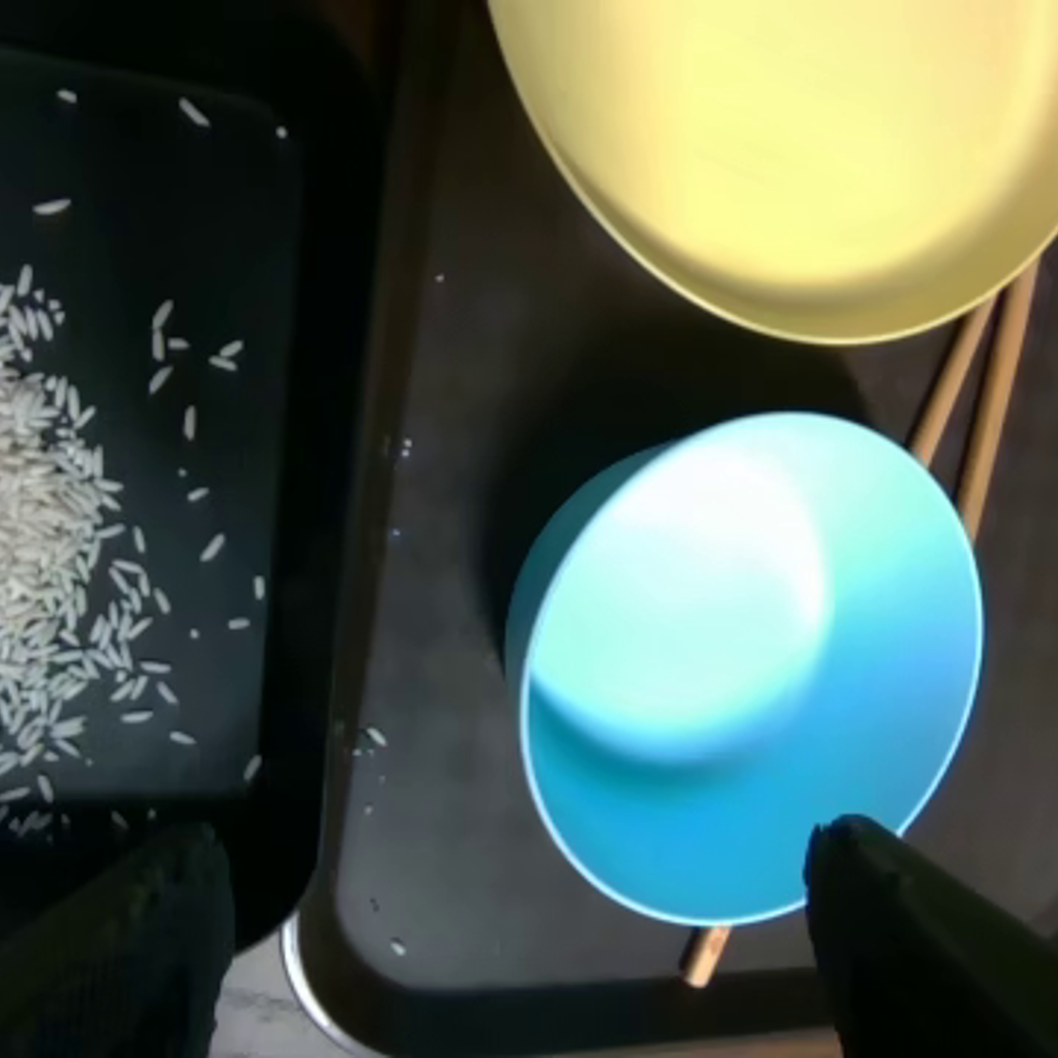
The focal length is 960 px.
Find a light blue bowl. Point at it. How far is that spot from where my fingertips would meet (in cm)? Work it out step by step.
Where the fingertips would meet: at (504, 868), depth ~ 9.5 cm
Light blue bowl: at (745, 627), depth ~ 26.2 cm
Forward = object depth - fingertip depth = 26.2 - 9.5 = 16.7 cm
Right of the fingertips ~ 6.4 cm
Down from the fingertips ~ -0.7 cm
Straight-line distance = sqrt(forward**2 + right**2 + down**2) = sqrt(16.7**2 + 6.4**2 + (-0.7)**2) = 17.9 cm
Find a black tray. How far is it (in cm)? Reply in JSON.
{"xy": [221, 216], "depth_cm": 20.4}
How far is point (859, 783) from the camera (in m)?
0.254
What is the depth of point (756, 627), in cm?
26.4
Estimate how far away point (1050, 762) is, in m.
0.316
